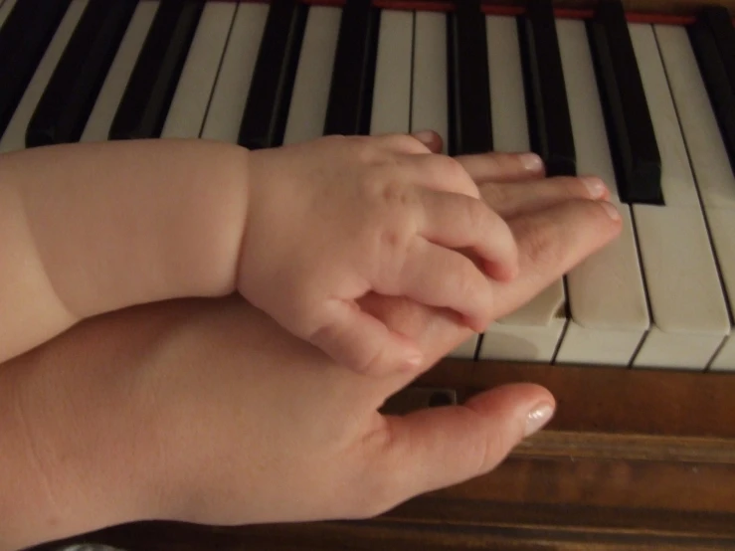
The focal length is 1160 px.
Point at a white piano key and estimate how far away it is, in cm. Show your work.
Position in the image: (618, 262)
Edge pixels: (579, 23), (612, 363)
Size in pixels = √((612 − 579)² + (363 − 23)²) = 342 px
Actual size ≈ 10.8 cm
Depth = focal length × actual size / size in pixels = 1160 × 10.8 / 342 = 36.6 cm
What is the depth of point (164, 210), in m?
0.335
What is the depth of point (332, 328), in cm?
32.9
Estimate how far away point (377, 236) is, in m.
0.330
